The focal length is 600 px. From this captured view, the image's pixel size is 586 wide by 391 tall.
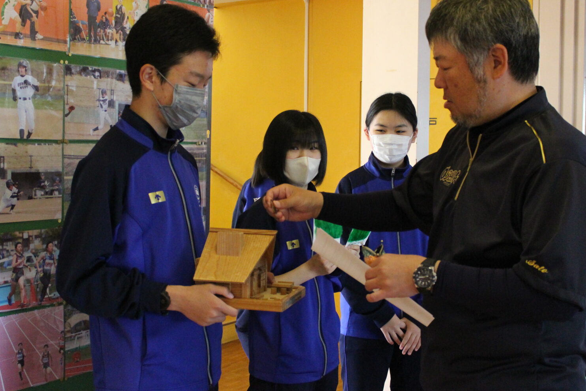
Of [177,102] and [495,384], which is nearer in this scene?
[495,384]

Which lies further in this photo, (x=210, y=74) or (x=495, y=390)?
(x=210, y=74)

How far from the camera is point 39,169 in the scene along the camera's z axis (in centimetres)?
174

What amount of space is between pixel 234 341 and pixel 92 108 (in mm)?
3809

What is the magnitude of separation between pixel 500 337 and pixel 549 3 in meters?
4.67

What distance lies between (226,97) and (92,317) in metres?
5.72

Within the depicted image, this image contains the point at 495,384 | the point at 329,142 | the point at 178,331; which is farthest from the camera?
the point at 329,142

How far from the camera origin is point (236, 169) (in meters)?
7.02

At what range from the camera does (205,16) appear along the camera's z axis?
2237 millimetres

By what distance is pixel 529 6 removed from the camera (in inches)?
54.1

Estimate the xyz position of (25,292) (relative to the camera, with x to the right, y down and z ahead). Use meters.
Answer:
(-0.76, 0.28, 1.73)

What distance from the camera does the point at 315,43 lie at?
255 inches

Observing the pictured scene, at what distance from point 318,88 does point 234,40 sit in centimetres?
127

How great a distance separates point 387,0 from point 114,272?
2.22 metres

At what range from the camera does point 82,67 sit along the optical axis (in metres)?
1.85

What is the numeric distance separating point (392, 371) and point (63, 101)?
164 centimetres

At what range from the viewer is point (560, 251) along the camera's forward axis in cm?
119

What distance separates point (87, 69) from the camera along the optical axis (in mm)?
1862

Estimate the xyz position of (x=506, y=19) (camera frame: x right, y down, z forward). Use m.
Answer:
(0.48, -0.39, 1.32)

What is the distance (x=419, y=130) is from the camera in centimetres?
303

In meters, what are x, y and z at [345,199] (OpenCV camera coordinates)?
(0.16, 0.01, 1.83)

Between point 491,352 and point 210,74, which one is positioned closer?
point 491,352

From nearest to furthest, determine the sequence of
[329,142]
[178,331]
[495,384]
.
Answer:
[495,384]
[178,331]
[329,142]
